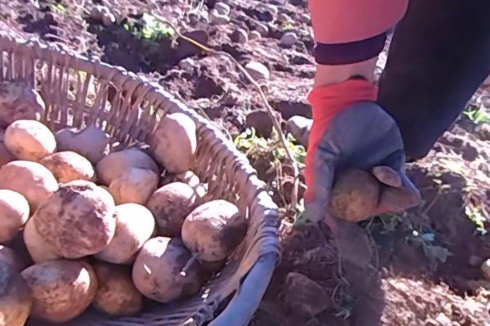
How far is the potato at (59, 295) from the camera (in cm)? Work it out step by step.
Opposite edges: (21, 275), (95, 275)
Real span: about 6.2 cm
Span in the image = 95 - 21 = 74 px
Focal length: about 410 px
Depth = focal length * real span / span in the image = 410 * 6.2 / 74 = 34.4 cm
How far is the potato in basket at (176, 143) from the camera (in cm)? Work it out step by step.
Opposite edges: (176, 112), (176, 174)
Real span: about 7.7 cm
Span in the image = 174 - 112 = 62 px
Depth = focal length * real span / span in the image = 410 * 7.7 / 62 = 50.9 cm
